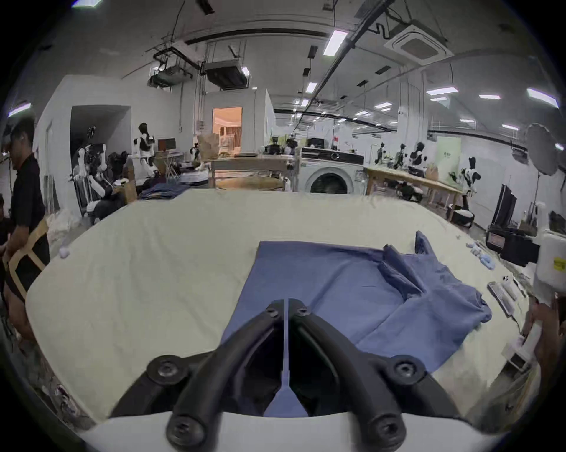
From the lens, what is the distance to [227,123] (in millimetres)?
5417

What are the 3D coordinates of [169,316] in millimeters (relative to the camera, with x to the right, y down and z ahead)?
(-197, 157, 220)

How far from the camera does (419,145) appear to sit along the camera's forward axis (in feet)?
9.838

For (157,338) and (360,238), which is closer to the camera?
(157,338)

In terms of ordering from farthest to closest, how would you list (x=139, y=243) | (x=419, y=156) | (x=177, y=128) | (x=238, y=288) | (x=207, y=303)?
(x=177, y=128) → (x=419, y=156) → (x=139, y=243) → (x=238, y=288) → (x=207, y=303)

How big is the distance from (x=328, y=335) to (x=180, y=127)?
663.9 cm

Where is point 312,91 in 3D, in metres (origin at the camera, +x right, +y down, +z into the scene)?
(1.253, -5.726, 5.513)

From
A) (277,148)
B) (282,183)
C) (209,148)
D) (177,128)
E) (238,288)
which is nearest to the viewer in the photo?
(238,288)

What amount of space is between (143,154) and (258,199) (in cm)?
342.3

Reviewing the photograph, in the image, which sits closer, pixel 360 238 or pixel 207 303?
pixel 207 303

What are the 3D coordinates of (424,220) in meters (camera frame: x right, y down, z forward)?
(0.768, -0.032, 0.702)

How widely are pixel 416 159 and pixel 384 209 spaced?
12.830 ft

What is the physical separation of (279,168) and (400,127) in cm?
647.4

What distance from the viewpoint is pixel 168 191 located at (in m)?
0.790

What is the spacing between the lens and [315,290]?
306mm

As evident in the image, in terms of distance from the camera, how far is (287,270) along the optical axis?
0.354 metres

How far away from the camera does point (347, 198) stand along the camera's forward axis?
93.4cm

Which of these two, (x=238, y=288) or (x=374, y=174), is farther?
(x=374, y=174)

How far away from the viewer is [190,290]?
0.923 ft

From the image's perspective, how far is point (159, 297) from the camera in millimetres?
250

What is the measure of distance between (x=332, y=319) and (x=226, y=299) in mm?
189

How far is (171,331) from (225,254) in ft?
0.742

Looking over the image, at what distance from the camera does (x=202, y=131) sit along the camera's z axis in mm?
5112
